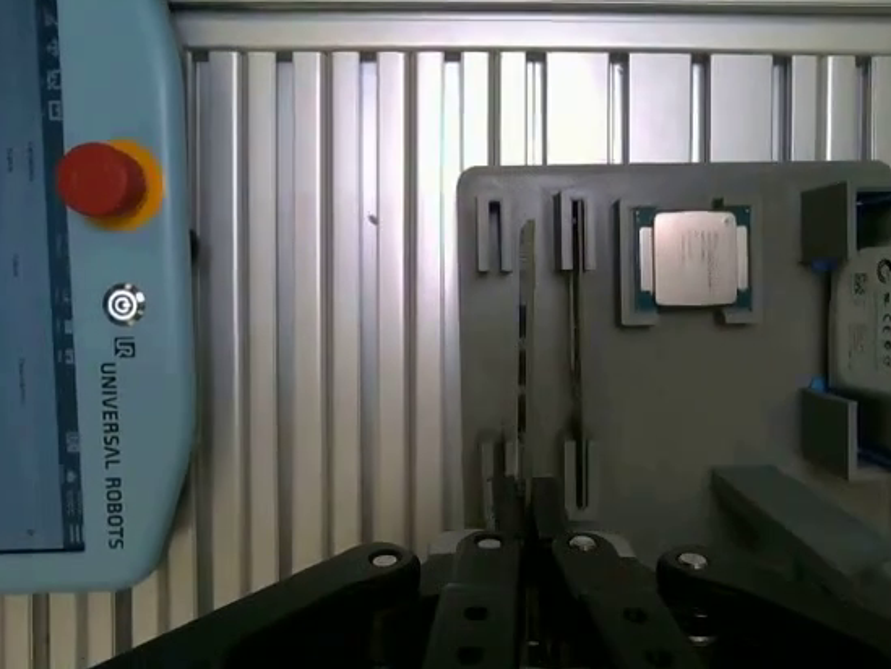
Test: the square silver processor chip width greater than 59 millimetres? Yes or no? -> No
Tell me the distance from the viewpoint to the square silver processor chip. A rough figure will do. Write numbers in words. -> Two hundred eighty-five millimetres
